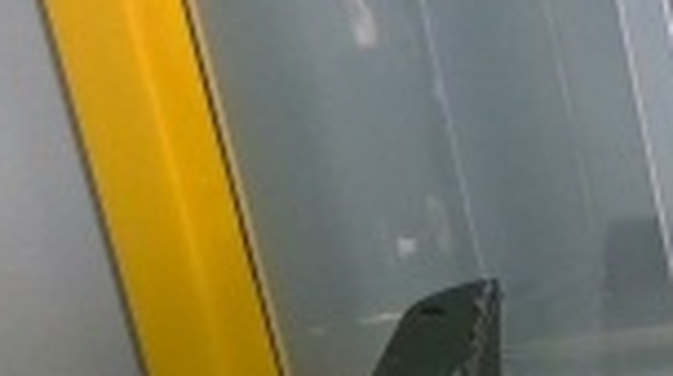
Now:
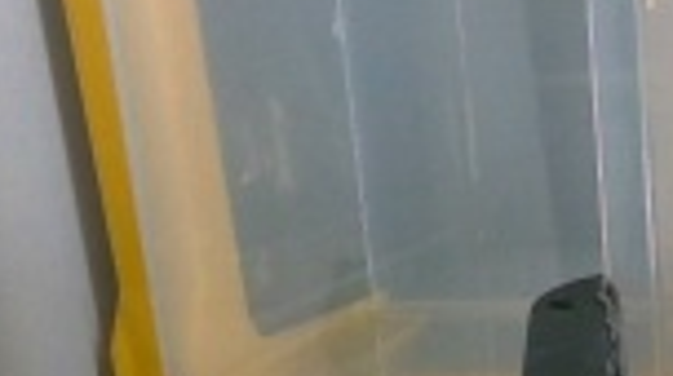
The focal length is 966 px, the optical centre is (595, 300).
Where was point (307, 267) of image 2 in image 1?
[337, 352]
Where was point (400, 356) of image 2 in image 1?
out of view
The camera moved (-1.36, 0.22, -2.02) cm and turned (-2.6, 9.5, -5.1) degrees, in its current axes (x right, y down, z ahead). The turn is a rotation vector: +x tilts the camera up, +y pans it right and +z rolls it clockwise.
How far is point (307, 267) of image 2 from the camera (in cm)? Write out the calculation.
Same point in image 1: (337, 352)
Lens distortion: small
With the camera's turn undone = (337, 352) rotated by (2.6, -9.5, 5.1) degrees = (154, 278)
Shift in x = 154 − 307 = -153 px
Pixels from centre = 154 − 595 = -441 px
Depth = (focal length × move right − pixels from centre × move ahead) ÷ shift = (966 × (-1.36) − (-441) × (-2.02)) ÷ (-153) = (-1313.76 − 890.82) ÷ (-153) = -2204.58 ÷ (-153) = 14.4 cm
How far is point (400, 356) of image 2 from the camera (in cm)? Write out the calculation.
Same point in image 1: out of view, so can't triangulate
Depth by eye ≈ 13.0 cm
